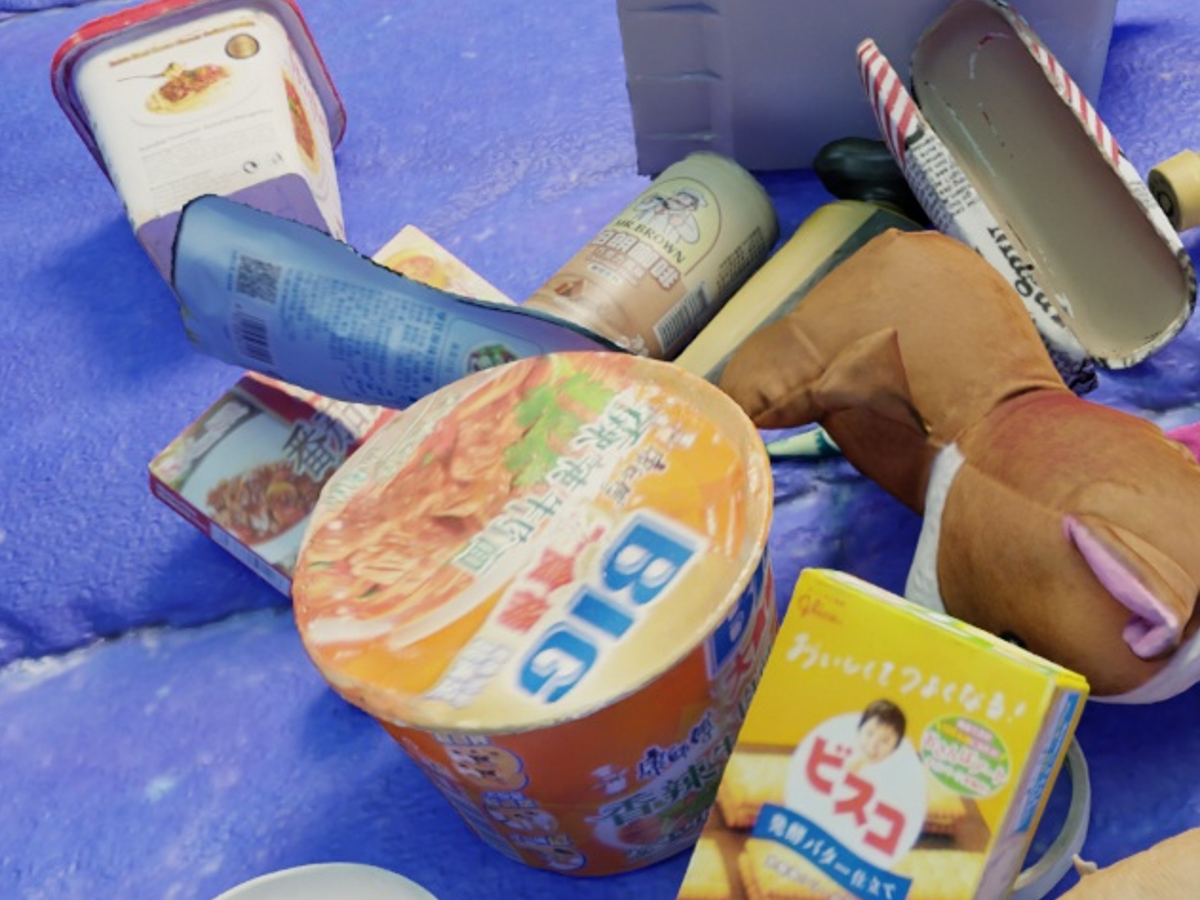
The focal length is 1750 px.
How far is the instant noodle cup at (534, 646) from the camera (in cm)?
56.9
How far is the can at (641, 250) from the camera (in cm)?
72.7
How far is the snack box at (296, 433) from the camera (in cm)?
70.3
